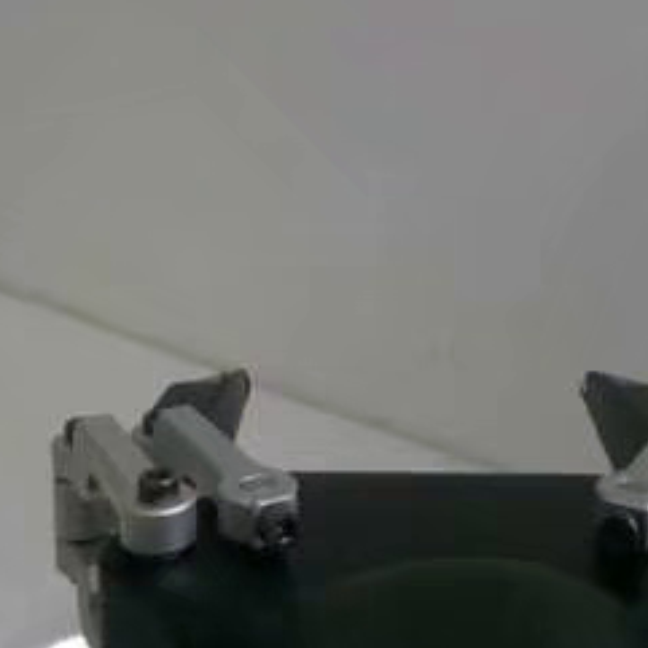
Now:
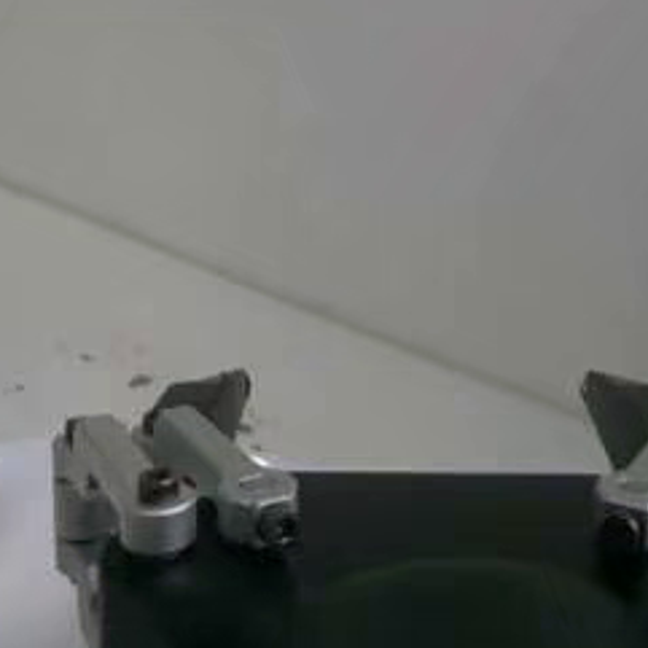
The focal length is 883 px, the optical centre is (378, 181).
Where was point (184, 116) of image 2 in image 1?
[242, 238]
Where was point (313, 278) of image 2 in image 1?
[379, 394]
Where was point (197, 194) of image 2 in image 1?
[258, 315]
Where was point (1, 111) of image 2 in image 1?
[60, 240]
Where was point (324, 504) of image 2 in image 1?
on the gripper
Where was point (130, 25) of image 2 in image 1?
[185, 151]
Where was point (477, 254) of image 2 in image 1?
[545, 364]
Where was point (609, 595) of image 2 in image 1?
on the gripper
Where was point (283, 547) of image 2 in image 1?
on the gripper
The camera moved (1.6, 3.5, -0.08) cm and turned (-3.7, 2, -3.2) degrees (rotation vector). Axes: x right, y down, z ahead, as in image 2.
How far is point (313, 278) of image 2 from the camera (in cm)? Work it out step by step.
Same point in image 1: (379, 394)
Lens distortion: small
Corrected for the turn = (379, 394) rotated by (3.7, -2, 3.2) degrees = (338, 334)
Shift in y = 334 - 278 = 56 px
Pixels from centre = 334 - 181 = 153 px
Depth = (focal length * move down - pixels from centre * move ahead) / shift = (883 * 3.5 - 153 * (-0.08)) / 56 = (3090.5 - (-12.24)) / 56 = 3102.74 / 56 = 55.4 cm
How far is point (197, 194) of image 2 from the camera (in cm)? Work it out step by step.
Same point in image 1: (258, 315)
Lens distortion: small
Corrected for the turn = (258, 315) rotated by (3.7, -2, 3.2) degrees = (222, 250)
Shift in y = 250 - 194 = 56 px
Pixels from centre = 250 - 181 = 69 px
Depth = (focal length * move down - pixels from centre * move ahead) / shift = (883 * 3.5 - 69 * (-0.08)) / 56 = (3090.5 - (-5.52)) / 56 = 3096.02 / 56 = 55.3 cm
